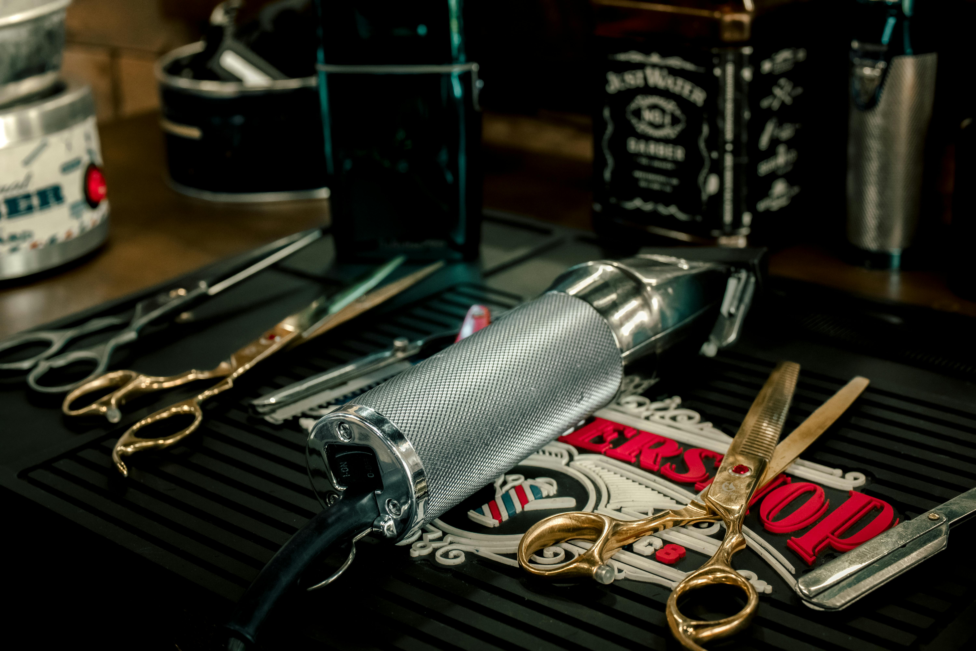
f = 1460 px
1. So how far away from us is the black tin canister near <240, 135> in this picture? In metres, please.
0.818 metres
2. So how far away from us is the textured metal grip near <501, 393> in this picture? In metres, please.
0.551 metres
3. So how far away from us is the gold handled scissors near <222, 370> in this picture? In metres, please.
0.638 metres
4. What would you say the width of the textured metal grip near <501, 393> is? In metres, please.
0.050 metres
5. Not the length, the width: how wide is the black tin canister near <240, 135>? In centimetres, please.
10.0 centimetres
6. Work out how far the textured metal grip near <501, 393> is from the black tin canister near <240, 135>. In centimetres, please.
33.2 centimetres
